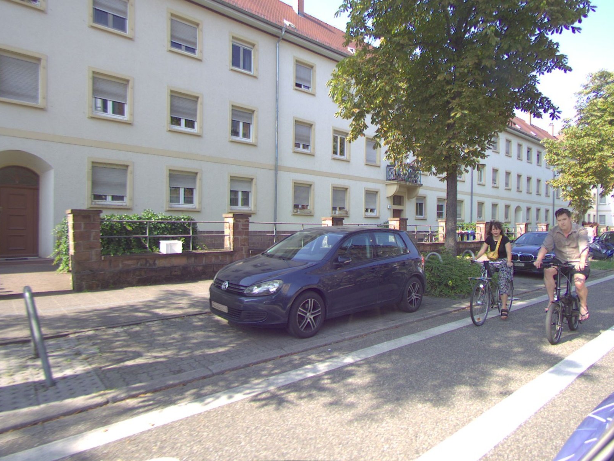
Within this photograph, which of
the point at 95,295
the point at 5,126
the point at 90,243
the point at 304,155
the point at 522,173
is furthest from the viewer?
the point at 522,173

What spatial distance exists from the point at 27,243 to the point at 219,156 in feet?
24.7

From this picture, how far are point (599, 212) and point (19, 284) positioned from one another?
225 ft

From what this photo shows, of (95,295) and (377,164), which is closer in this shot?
(95,295)

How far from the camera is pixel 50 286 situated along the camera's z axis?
26.0 feet

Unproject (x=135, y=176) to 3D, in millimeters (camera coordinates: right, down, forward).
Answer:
(-6338, -1898, 13860)

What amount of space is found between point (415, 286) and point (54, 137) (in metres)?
12.1

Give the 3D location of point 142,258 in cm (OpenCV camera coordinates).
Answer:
(-363, 60, 830)

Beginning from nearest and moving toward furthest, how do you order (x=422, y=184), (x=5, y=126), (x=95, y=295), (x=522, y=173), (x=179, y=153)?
(x=95, y=295) → (x=5, y=126) → (x=179, y=153) → (x=422, y=184) → (x=522, y=173)

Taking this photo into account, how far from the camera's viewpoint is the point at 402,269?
6.57 m

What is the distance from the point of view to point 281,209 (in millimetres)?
18369

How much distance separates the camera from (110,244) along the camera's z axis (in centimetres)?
830

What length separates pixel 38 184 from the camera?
40.6ft

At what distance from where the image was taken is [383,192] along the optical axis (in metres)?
23.5

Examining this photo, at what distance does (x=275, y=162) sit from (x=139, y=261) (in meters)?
10.7

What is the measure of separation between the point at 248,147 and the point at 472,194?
21318 mm

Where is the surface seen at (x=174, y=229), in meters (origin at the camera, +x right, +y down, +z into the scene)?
(-3.29, -0.04, 9.36)

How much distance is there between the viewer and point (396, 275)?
6.44 meters

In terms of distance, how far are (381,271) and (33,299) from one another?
6091mm

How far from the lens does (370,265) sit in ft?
19.6

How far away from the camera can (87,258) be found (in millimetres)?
7579

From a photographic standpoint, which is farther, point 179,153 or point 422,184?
point 422,184

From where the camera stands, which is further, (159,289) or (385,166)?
(385,166)
